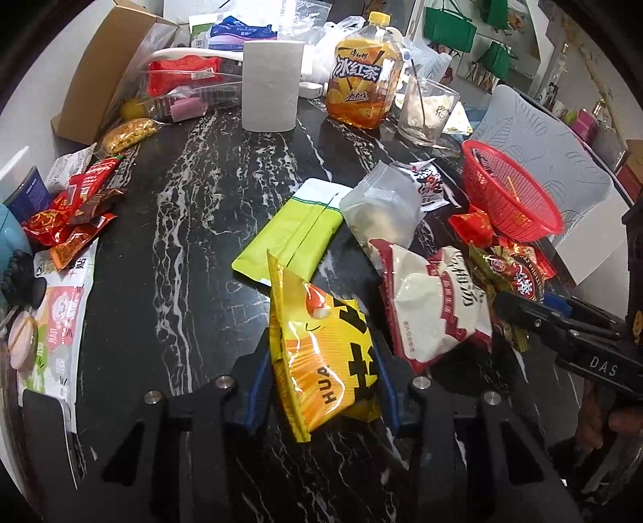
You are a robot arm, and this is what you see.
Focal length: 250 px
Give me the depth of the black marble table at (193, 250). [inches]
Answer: Somewhere near 6.6 in.
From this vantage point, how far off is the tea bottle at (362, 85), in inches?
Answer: The camera is 10.8 in from the tea bottle at (362, 85).
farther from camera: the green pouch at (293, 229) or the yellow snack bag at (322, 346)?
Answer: The green pouch is further.
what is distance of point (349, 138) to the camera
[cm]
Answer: Around 30.6 cm.
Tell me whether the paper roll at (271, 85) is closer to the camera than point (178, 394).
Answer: No.
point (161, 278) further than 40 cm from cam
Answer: No.
